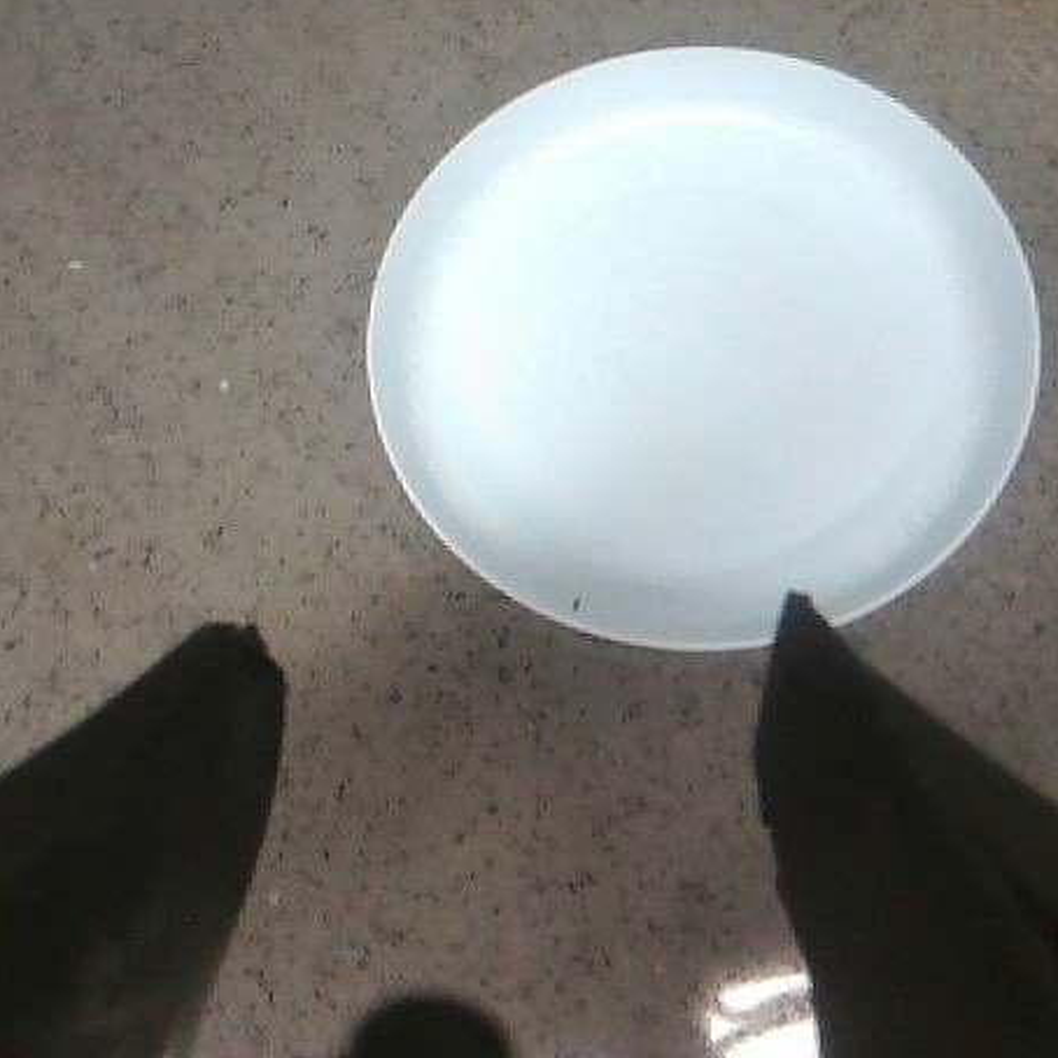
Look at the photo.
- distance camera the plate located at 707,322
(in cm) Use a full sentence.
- Seen from the camera, the plate located at 707,322 lies at a depth of 33.5 cm.
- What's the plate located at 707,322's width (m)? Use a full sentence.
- The breadth of the plate located at 707,322 is about 0.182 m.
